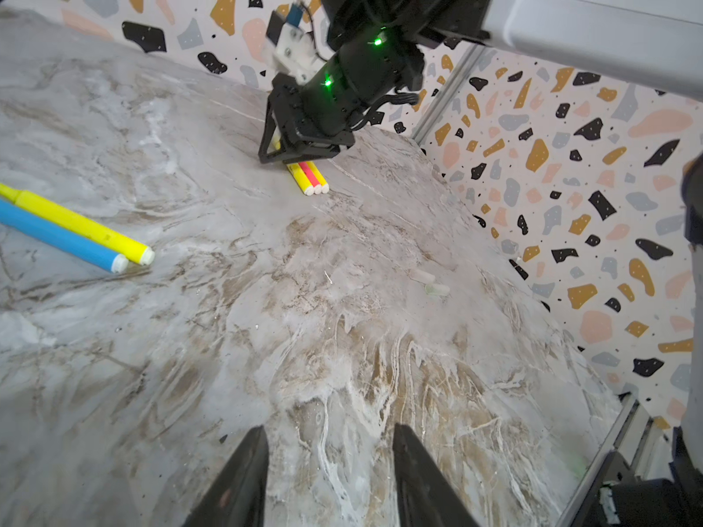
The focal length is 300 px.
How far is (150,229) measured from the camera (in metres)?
0.267

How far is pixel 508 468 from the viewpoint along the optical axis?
1.042 feet

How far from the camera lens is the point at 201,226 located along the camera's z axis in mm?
299

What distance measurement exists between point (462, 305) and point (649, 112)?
1.555ft

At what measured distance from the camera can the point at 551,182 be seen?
668mm

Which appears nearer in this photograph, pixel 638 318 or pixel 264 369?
pixel 264 369

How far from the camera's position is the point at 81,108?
0.309 meters

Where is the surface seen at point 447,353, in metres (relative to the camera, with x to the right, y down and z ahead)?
(0.120, 0.107, 0.379)

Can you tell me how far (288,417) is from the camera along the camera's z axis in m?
0.231

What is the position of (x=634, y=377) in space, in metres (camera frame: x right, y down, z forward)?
(0.529, 0.200, 0.581)

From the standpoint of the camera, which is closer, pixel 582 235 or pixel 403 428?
pixel 403 428

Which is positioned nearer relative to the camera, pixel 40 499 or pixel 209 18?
pixel 40 499

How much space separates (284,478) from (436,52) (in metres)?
0.826

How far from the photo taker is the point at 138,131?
1.086 ft

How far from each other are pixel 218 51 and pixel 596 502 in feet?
2.651

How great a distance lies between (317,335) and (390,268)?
0.171m

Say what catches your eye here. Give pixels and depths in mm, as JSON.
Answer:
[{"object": "yellow pen", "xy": [71, 223], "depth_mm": 222}, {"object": "blue pen", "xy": [40, 229], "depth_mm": 208}]

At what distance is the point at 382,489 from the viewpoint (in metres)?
0.236
